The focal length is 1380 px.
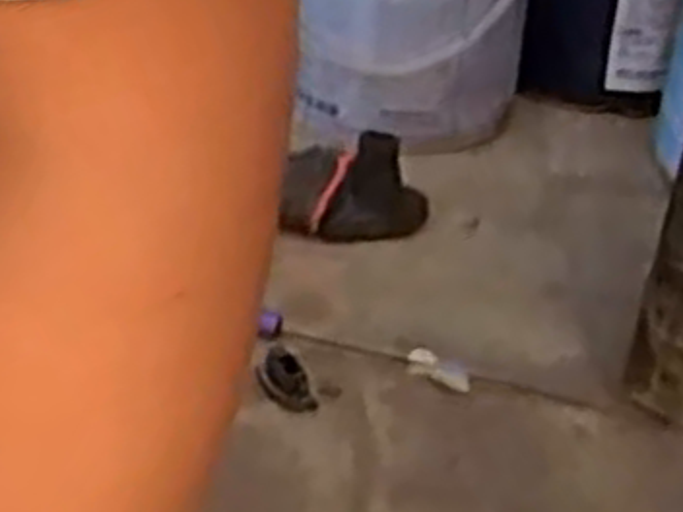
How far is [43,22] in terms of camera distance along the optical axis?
199 millimetres

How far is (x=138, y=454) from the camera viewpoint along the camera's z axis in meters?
0.222

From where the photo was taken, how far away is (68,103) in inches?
7.99

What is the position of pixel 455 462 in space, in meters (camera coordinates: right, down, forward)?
(0.050, 0.092, 0.609)

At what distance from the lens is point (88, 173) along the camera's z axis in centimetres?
20.7

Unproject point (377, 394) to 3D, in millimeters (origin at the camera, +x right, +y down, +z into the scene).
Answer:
(17, 66, 654)

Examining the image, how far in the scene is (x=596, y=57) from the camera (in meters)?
0.929

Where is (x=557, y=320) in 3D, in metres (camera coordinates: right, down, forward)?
(0.112, 0.034, 0.707)

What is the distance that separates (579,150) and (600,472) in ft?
1.052

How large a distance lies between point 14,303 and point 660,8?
0.732 meters

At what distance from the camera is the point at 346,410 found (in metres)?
0.642

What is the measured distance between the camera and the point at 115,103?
203 mm

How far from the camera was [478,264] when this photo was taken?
30.11 inches

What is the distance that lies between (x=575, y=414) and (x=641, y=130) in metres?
0.320

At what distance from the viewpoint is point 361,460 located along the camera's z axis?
0.613m

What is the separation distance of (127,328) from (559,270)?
563mm
